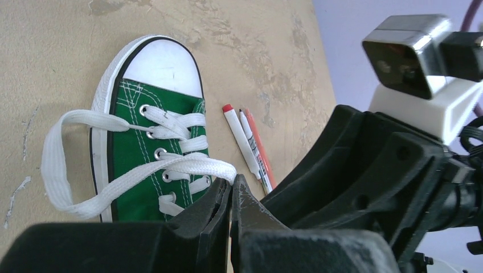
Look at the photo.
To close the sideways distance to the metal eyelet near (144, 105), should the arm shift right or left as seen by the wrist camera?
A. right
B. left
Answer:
B
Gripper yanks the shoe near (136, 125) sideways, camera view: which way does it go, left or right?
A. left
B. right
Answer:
B
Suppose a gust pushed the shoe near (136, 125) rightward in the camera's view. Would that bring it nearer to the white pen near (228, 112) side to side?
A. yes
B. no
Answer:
A
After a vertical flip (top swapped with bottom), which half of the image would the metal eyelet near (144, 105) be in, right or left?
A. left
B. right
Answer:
A
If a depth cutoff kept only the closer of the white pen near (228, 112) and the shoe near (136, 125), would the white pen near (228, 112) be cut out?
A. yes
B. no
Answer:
A
